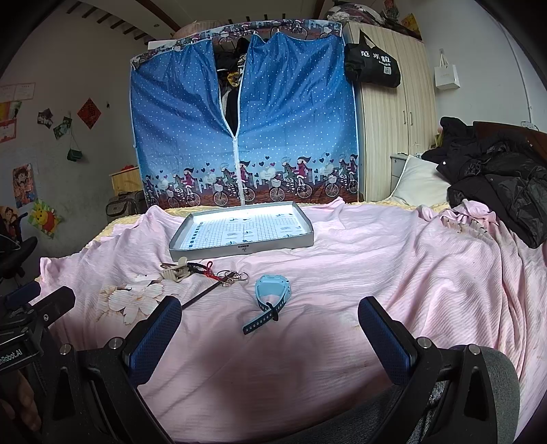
Operator: Work out which of the light blue watch at x=271, y=295 and the blue fabric wardrobe at x=290, y=119 is closer to the camera. Answer in a sentence.
Robot: Between the light blue watch at x=271, y=295 and the blue fabric wardrobe at x=290, y=119, the one closer to the camera is the light blue watch.
Operator: Could you figure out which of the point at x=109, y=306 and the shallow grey tray at x=191, y=253 is farther away? Answer in a sentence.
Robot: Of the point at x=109, y=306 and the shallow grey tray at x=191, y=253, the camera is farther from the shallow grey tray at x=191, y=253.
Operator: what depth is the point at x=133, y=159 at
(Unit: millimeters) Tell me briefly.
Robot: The depth at the point at x=133, y=159 is 2360mm.
Operator: What distance separates the point at x=238, y=59 from the camera (millimeters)? Answer in a sentence.
Robot: The range from the camera to the point at x=238, y=59 is 964mm.
Operator: What distance is the point at x=236, y=91 from the camera at (millimeters)? Answer in a sentence.
Robot: From where the picture was taken, the point at x=236, y=91 is about 1062mm away.
Operator: please estimate depth for the point at x=365, y=193
(Unit: millimeters) Answer in a sentence.
Robot: The z-distance from the camera to the point at x=365, y=193 is 1328mm.
